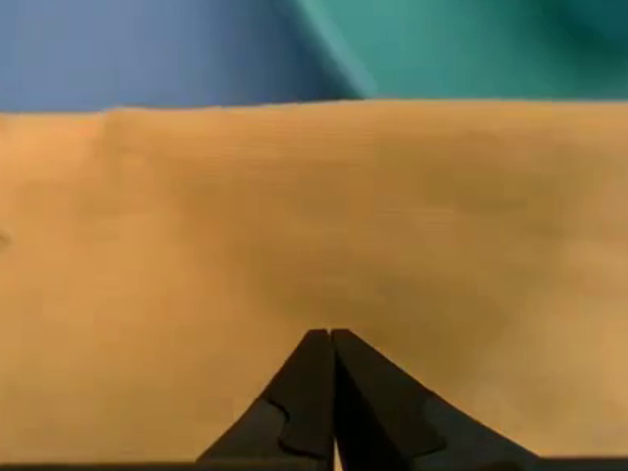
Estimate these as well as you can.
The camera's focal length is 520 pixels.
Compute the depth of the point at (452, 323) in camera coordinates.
0.129 meters
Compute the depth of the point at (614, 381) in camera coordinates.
0.137 meters
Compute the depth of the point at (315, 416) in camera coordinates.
0.068 meters
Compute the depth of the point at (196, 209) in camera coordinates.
0.131 meters
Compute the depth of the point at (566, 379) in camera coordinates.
0.134 meters
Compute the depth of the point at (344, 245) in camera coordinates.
0.130 meters
